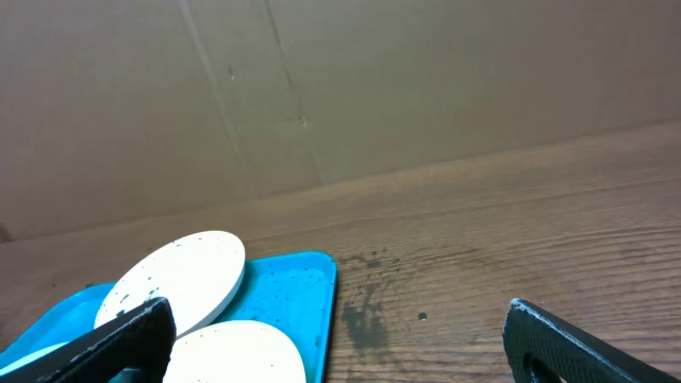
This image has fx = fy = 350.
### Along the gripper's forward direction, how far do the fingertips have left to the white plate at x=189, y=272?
301 mm

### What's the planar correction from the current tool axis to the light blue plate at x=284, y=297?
left: 61 mm and down: 198 mm

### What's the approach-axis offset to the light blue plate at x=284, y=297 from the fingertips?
229 mm

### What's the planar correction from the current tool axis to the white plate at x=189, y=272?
left: 200 mm and down: 222 mm

